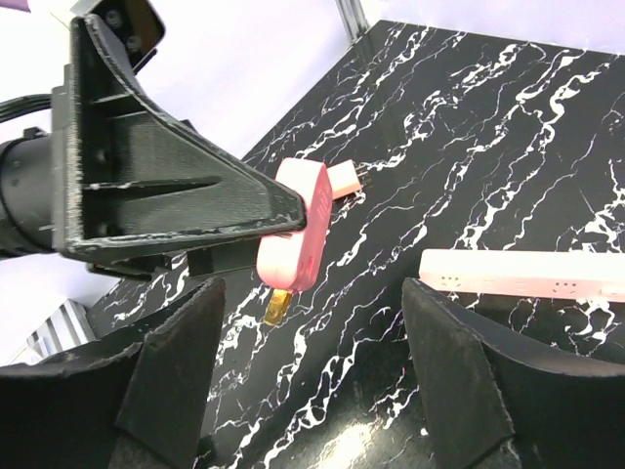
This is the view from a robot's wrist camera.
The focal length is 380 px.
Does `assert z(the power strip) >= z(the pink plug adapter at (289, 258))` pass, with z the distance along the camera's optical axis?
yes
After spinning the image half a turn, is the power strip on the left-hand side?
yes
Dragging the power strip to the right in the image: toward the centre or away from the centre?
away from the centre
